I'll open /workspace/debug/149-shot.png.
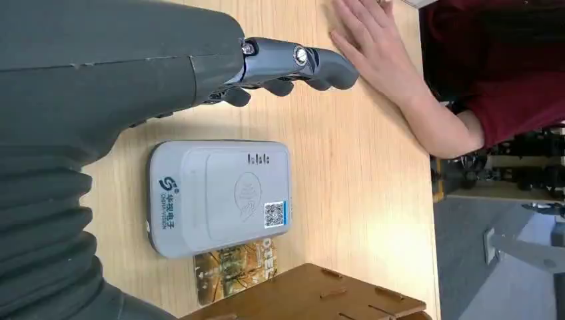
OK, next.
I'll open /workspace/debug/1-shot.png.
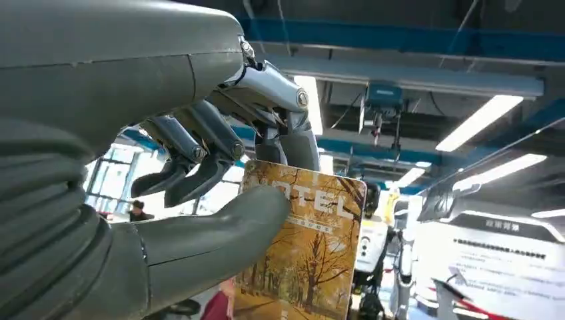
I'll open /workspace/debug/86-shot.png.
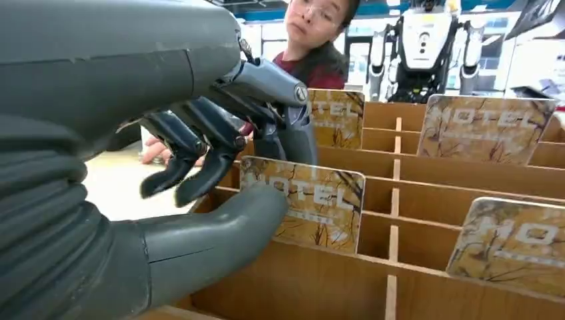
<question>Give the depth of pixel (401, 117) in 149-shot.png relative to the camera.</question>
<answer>approx. 0.499 meters</answer>
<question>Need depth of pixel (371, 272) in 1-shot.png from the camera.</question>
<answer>approx. 1.864 meters</answer>
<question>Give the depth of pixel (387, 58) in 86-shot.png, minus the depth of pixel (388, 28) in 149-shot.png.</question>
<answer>1.604 meters</answer>
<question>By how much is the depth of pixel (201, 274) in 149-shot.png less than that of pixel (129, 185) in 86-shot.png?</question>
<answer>0.173 meters</answer>
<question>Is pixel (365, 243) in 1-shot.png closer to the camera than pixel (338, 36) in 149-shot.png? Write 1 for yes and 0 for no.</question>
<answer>0</answer>
